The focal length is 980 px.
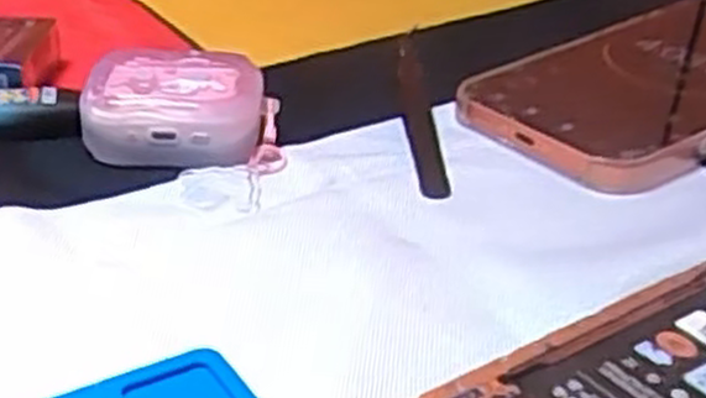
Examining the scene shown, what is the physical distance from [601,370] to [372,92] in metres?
0.18

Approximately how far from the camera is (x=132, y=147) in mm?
348

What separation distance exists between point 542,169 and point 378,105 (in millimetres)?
71

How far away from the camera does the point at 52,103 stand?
36.6 centimetres

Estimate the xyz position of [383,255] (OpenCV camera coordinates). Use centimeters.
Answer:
(0.9, 1.8, 31.2)

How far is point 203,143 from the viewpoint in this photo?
1.132 feet

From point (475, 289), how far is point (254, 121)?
0.10 meters

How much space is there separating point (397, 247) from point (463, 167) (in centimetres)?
6.2

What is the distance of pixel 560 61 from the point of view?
1.384 ft

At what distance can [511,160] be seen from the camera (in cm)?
36.9

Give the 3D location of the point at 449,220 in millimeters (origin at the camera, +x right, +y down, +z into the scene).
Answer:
(31, 7, 333)

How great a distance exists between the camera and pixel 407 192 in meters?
0.34

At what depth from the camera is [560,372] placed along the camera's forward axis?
25.0 cm

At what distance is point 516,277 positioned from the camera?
0.31 meters

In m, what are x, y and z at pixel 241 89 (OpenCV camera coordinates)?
(-0.040, -0.039, 0.352)

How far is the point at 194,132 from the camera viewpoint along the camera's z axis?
34.3 centimetres

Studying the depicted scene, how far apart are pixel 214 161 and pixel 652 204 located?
14.7 centimetres

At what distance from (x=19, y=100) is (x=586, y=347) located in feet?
0.74
